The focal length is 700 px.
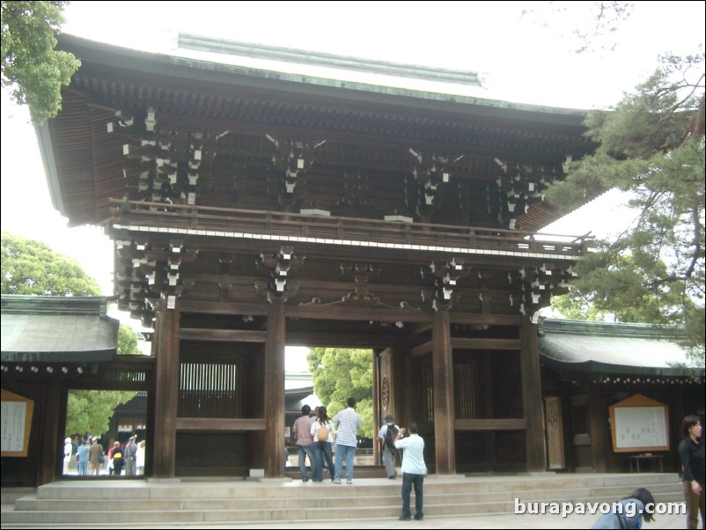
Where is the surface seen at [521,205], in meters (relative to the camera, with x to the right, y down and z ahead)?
(4.27, -1.50, 17.84)

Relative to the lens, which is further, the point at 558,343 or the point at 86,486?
the point at 558,343

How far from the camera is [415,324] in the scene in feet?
57.9

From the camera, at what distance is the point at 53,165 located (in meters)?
16.7

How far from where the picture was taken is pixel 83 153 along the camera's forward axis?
16.4m

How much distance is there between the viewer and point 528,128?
53.2ft

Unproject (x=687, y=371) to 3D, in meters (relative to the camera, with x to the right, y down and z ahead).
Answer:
(6.20, 1.97, 13.08)

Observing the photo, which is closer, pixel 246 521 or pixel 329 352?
pixel 246 521

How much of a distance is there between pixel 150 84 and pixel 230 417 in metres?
7.59

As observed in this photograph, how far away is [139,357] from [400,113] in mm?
7934

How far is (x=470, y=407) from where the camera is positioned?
18328 millimetres

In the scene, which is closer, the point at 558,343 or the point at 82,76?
the point at 82,76

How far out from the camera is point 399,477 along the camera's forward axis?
15633 mm

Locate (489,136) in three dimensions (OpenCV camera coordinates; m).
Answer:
(3.19, -2.99, 16.44)

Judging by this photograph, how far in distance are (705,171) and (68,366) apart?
1191 centimetres

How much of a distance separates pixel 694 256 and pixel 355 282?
7.28m

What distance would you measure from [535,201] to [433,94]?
4.41 m

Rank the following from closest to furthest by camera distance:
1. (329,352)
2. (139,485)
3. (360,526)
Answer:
(360,526) → (139,485) → (329,352)

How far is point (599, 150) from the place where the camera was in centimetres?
1365

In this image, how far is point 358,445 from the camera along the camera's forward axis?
38656 mm

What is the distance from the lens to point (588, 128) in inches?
638

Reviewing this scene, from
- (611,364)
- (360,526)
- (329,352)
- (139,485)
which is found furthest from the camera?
(329,352)

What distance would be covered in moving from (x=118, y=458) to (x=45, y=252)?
12103mm
